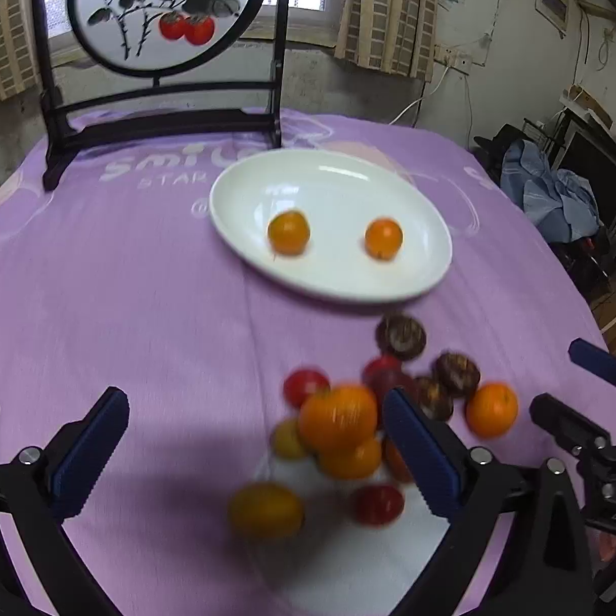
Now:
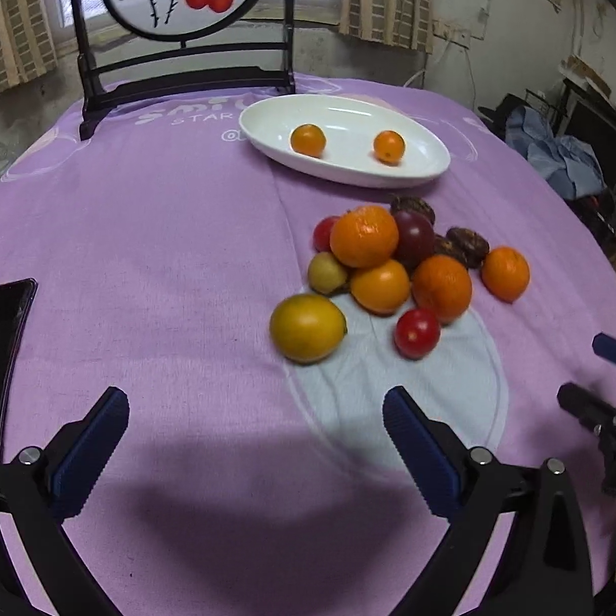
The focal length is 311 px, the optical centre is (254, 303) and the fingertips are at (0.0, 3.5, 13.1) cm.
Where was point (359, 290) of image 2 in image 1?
[327, 464]
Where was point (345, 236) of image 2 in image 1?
[317, 423]
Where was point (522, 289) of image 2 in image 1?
[507, 426]
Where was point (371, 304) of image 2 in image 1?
[339, 477]
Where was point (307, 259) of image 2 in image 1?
[275, 413]
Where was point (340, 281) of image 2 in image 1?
[307, 455]
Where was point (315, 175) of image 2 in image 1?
[294, 290]
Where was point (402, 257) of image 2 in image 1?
[379, 427]
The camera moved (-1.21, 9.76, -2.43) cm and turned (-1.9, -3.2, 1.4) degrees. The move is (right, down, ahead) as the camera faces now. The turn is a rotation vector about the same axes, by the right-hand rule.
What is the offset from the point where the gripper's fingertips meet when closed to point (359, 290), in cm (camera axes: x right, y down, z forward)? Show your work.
Match in image 1: (327, 464)
Lens distortion: too large to triangulate
Depth by eye ≈ 18.8 cm
Right of the camera ≈ 6.6 cm
Down from the camera ≈ -0.9 cm
Offset = (right, down, depth) - fingertips = (6.6, -0.9, 18.8) - (0.0, 3.5, 13.1) = (6.6, -4.4, 5.7) cm
Would closing now pinch that exact spot? no
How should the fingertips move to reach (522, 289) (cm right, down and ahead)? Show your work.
Match in image 1: (507, 426)
Lens distortion: too large to triangulate
Depth by eye ≈ 18.0 cm
Right of the camera ≈ 21.4 cm
Down from the camera ≈ -1.2 cm
Offset = (right, down, depth) - fingertips = (21.4, -1.2, 18.0) - (0.0, 3.5, 13.1) = (21.4, -4.7, 4.9) cm
Would closing now pinch that exact spot? no
